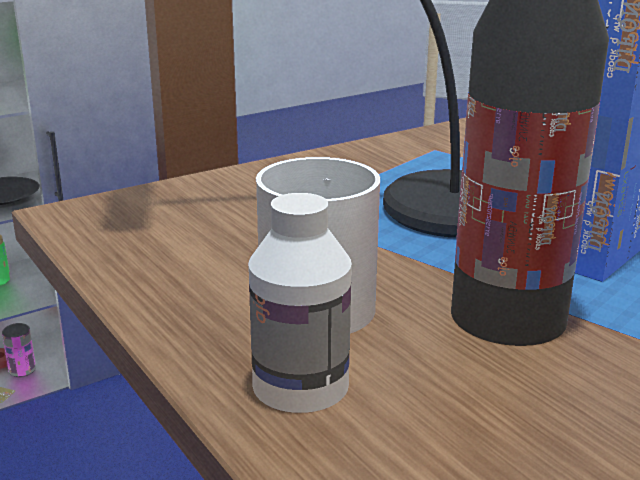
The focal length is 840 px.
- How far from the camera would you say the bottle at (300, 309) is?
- approx. 438 mm
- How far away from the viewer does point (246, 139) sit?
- approx. 3870 mm
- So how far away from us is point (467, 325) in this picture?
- approx. 542 mm
